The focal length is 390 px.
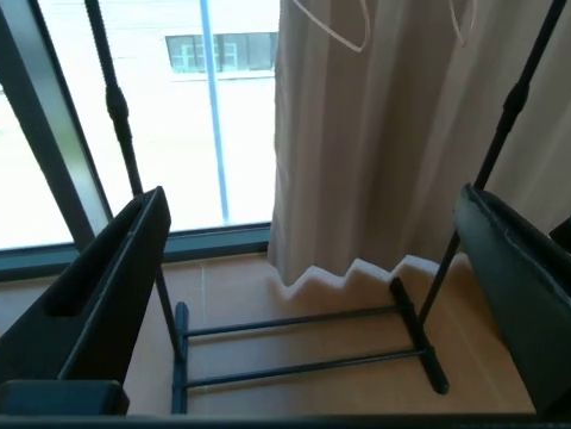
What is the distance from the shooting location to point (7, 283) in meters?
1.413

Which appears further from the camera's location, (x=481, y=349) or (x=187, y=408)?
(x=481, y=349)

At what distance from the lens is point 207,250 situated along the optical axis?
1.478 meters

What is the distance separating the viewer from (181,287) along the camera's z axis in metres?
1.408

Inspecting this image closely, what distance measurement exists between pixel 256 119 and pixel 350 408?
35.85 inches

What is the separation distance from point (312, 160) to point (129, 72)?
1.864 feet

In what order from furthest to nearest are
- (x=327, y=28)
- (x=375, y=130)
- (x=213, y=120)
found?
(x=213, y=120) > (x=375, y=130) > (x=327, y=28)

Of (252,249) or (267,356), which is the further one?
(252,249)

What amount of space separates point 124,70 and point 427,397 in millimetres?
1283

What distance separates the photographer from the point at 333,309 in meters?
1.365

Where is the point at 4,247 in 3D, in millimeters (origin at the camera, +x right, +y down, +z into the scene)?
(-1021, 119, 1411)

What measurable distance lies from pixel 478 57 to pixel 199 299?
1129 millimetres

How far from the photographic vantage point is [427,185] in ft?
3.916

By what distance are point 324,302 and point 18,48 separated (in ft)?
3.681

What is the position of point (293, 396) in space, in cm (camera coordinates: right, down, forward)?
(2.4, 53.1, 114.1)

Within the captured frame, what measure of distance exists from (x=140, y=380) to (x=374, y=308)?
78.5 cm

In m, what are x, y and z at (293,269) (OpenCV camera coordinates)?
(0.028, 0.187, 1.334)

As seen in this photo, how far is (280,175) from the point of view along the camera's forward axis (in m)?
1.122

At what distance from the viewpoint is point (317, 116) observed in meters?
1.021

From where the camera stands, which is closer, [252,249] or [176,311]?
[176,311]

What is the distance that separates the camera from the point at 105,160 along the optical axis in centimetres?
126.5

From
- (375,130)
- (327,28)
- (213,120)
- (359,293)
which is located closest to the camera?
(327,28)

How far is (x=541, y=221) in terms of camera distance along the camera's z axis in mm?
1451
